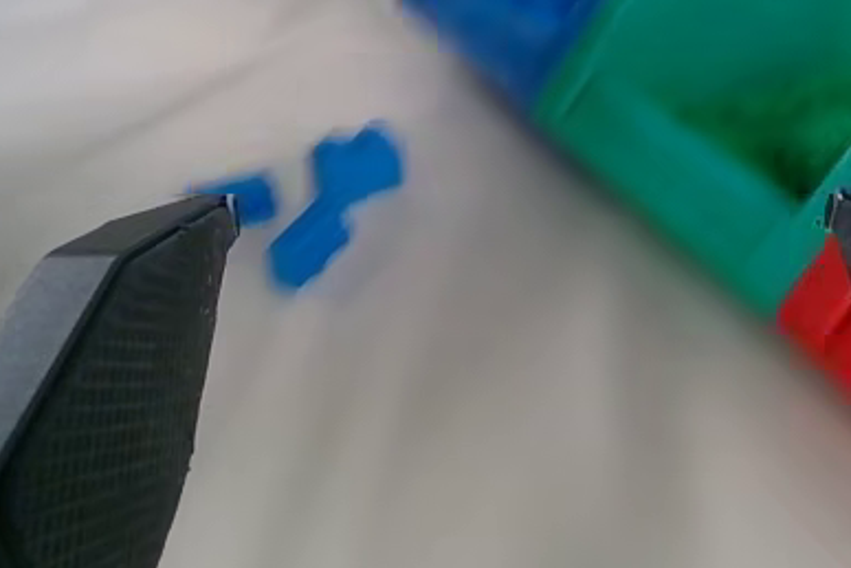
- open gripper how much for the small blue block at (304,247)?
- 17 mm.
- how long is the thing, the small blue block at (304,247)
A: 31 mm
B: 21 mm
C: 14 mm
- A
